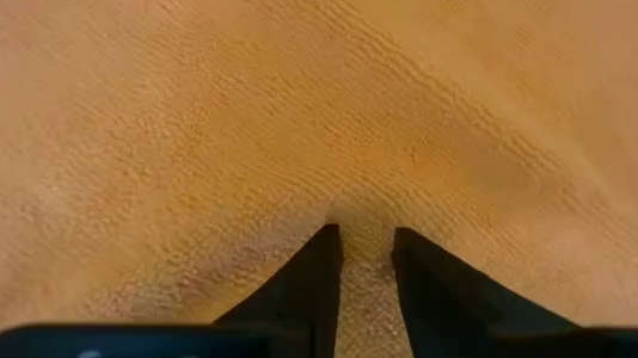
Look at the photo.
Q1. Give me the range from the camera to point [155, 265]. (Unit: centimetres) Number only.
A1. 9.7

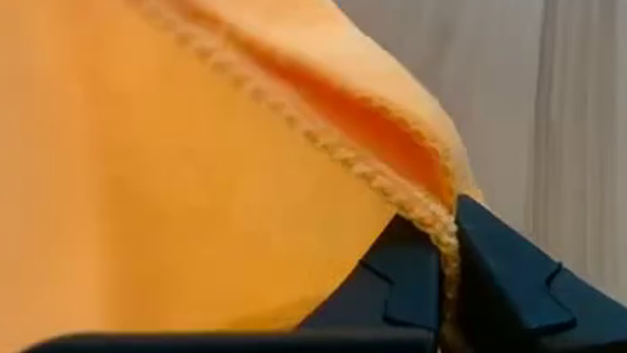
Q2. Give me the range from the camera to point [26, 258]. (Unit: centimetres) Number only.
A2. 18.9

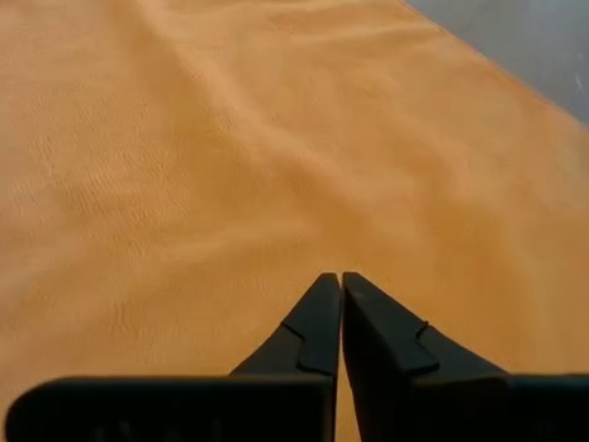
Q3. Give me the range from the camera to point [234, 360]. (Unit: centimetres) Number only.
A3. 15.3

